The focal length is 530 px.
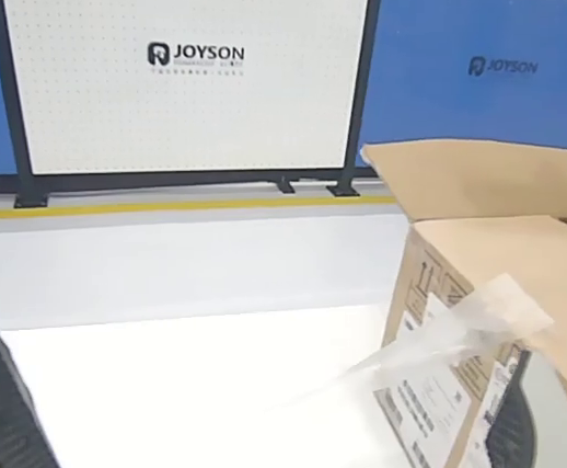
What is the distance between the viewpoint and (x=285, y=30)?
2392 millimetres

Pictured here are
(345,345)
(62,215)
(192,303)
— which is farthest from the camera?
(62,215)

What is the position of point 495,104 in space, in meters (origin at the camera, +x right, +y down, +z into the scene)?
(1.066, -0.641, 2.827)

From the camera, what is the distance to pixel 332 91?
2570 millimetres

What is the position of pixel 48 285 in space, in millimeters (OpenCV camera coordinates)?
(-808, 171, 1759)

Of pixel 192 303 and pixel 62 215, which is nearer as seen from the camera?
pixel 192 303

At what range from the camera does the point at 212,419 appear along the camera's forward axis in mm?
407

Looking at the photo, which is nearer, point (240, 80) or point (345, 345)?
point (345, 345)

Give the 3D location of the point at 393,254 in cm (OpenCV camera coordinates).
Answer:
(45.3, 8.9, 219.6)

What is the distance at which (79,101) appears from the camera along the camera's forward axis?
7.371ft

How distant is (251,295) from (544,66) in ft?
6.561

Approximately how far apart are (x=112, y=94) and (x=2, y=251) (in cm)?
80.2

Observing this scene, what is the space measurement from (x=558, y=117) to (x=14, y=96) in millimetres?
2663

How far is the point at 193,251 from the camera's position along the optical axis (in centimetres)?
208.3

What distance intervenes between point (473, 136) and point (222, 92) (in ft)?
4.375

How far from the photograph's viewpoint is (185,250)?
2.079m

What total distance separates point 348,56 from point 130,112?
99.7 centimetres

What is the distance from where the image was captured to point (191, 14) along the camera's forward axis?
225.7 cm

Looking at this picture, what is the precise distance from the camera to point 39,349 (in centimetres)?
46.2

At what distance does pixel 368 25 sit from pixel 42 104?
1.434m

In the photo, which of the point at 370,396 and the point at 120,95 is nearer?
the point at 370,396

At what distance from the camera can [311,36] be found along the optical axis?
2435mm

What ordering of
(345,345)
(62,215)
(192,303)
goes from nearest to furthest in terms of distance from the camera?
1. (345,345)
2. (192,303)
3. (62,215)
